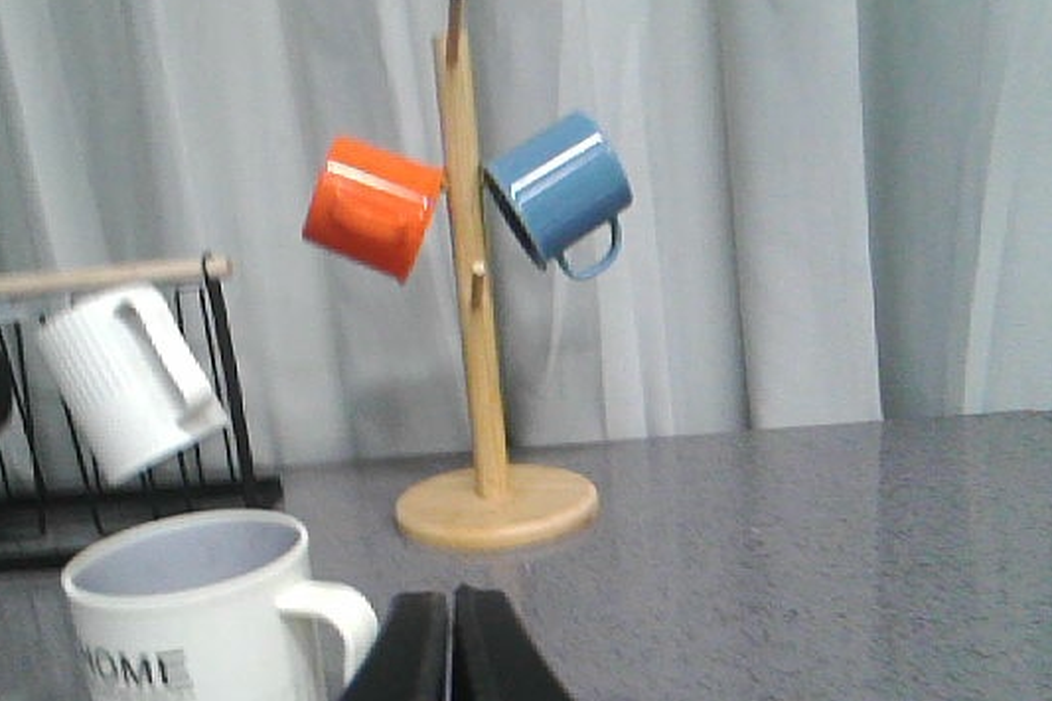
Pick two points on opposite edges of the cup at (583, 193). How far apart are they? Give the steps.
Physical size ~ 7.1 cm
Opposite edges: (516, 233), (623, 170)
Size in the image = sqrt((623 - 516)**2 + (233 - 170)**2) = 124 px
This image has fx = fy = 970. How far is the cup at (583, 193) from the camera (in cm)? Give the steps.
Distance = focal length * physical size / size in the image = 970 * 7.1 / 124 = 55.5 cm
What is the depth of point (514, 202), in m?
0.561
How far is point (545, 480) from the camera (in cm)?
65.4
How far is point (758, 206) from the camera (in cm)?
69.8
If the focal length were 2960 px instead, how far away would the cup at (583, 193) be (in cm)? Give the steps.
Distance = focal length * physical size / size in the image = 2960 * 7.1 / 124 = 169.5 cm
